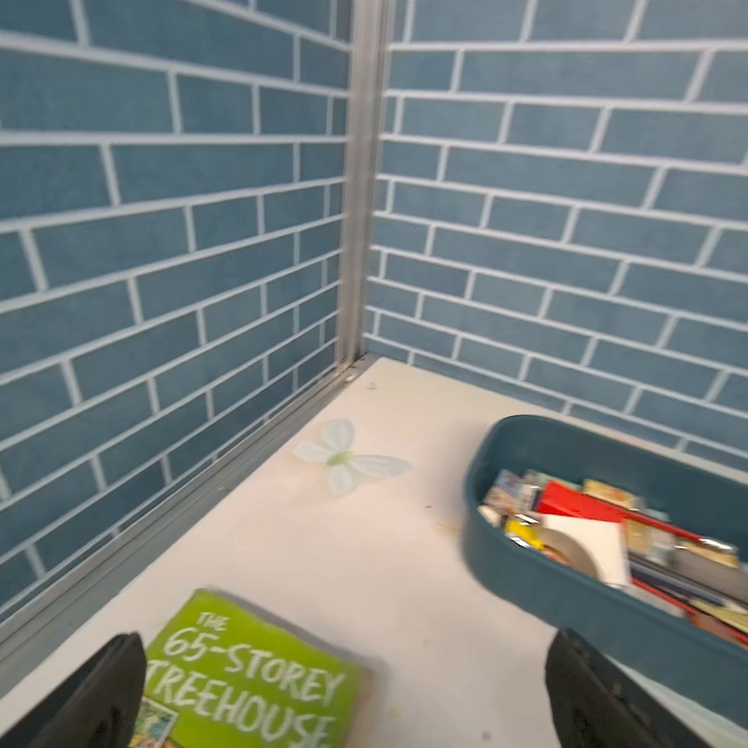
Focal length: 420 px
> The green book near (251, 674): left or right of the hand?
left
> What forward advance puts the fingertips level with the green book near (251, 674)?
0.087 m
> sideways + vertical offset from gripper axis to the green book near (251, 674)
0.053 m to the left, then 0.152 m down
